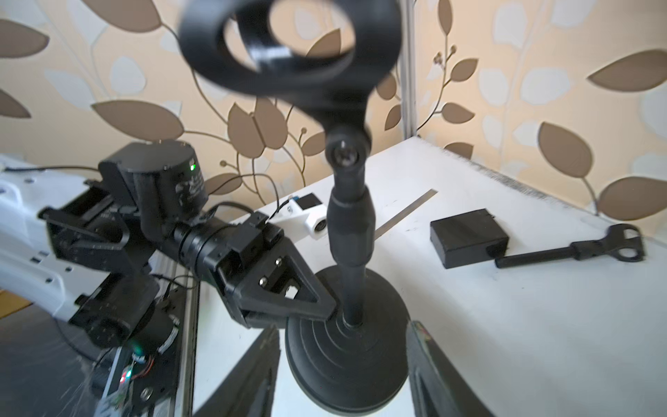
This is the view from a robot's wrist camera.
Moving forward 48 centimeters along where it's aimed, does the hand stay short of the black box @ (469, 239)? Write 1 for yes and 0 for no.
0
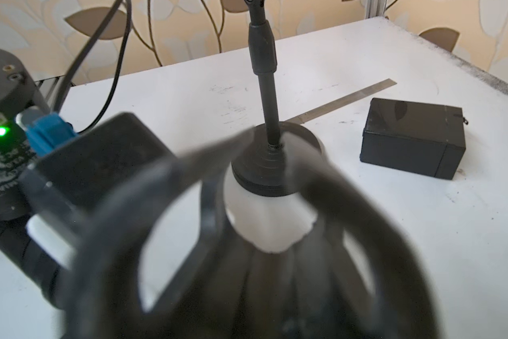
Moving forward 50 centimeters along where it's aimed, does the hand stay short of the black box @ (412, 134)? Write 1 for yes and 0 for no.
0
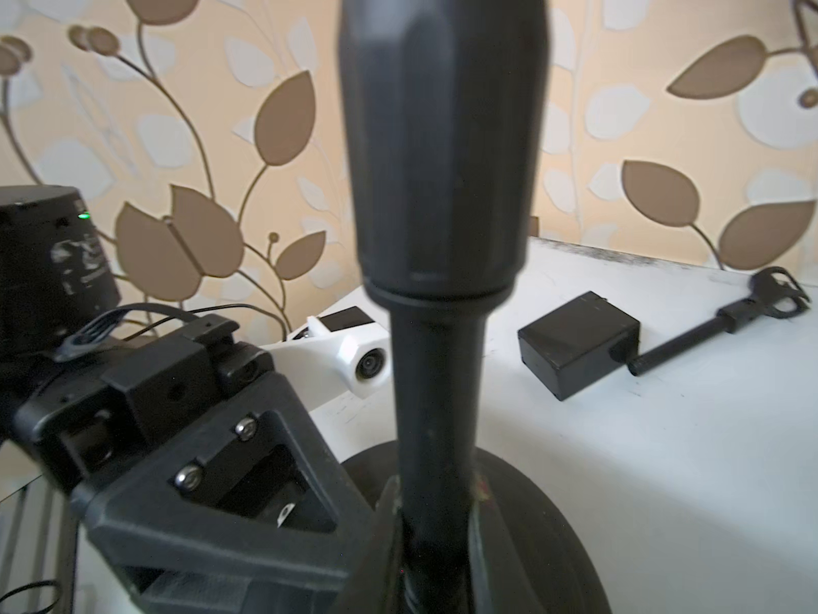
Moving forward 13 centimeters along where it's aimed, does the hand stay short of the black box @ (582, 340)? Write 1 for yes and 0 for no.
1
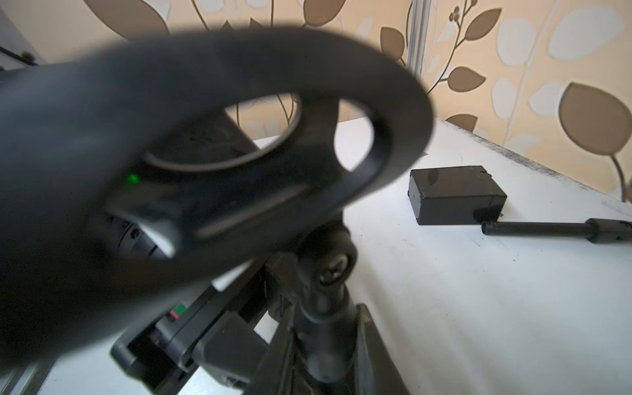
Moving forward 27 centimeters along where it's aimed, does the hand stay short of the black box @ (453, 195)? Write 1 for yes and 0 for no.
0
